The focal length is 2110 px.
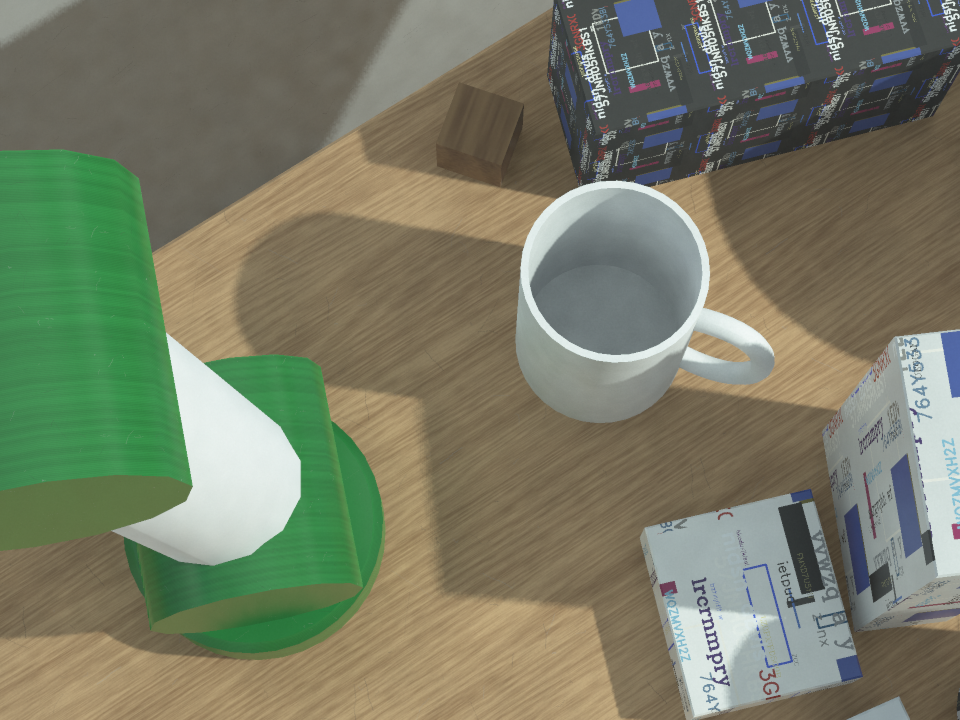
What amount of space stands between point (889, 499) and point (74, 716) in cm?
36.1

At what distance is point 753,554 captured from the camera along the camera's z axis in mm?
901

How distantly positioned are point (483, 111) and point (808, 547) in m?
0.24

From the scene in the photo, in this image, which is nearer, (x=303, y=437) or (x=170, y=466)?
(x=170, y=466)

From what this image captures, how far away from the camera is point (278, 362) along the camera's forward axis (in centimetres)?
82.1

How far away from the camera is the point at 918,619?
90.0 centimetres

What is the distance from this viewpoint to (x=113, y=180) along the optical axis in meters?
0.58

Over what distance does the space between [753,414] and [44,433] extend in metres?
0.46

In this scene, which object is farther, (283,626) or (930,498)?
(283,626)

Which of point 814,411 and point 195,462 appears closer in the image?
point 195,462

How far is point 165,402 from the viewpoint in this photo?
57.8 cm

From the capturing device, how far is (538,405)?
0.95m

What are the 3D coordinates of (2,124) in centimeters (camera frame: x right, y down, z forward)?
(-34.3, -16.9, 151.8)

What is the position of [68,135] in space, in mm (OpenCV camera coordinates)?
(-312, -170, 1601)

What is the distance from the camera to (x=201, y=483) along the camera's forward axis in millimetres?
687

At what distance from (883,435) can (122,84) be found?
90.1 cm

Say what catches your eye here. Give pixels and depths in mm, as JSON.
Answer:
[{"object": "mug", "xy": [620, 302], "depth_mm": 954}]

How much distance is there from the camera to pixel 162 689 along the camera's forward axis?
0.92m
